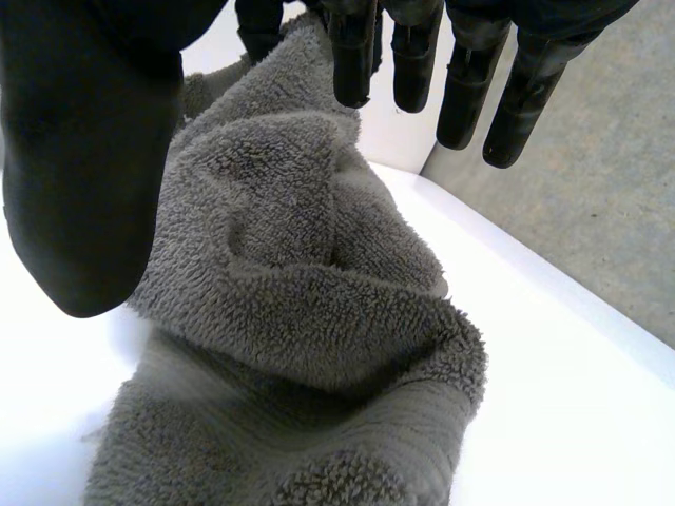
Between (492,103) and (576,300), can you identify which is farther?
(492,103)

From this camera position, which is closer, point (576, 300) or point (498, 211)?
point (576, 300)

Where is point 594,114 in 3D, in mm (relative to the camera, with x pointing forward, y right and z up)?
(659, 417, 216)

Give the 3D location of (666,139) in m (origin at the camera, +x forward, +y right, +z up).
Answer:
(0.582, 0.470, 0.156)

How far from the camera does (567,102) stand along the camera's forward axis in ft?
2.273

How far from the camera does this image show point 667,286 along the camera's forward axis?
57.0cm

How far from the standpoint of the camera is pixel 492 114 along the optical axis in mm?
803

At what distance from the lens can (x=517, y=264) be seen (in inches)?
23.96

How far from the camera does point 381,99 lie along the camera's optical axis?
30.22 inches

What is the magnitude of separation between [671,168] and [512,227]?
9.58 inches

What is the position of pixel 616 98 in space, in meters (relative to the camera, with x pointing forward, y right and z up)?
(0.635, 0.437, 0.233)

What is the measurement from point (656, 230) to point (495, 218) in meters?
0.253

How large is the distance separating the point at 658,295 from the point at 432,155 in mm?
494

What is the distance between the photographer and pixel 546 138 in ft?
2.355

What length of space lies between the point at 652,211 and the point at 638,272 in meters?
0.090

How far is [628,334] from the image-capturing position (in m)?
0.533

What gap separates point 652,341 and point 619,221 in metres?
0.179

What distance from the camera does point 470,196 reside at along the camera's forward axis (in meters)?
0.831

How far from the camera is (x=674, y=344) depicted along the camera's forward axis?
0.557 meters

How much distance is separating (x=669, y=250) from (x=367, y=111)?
51.7 centimetres
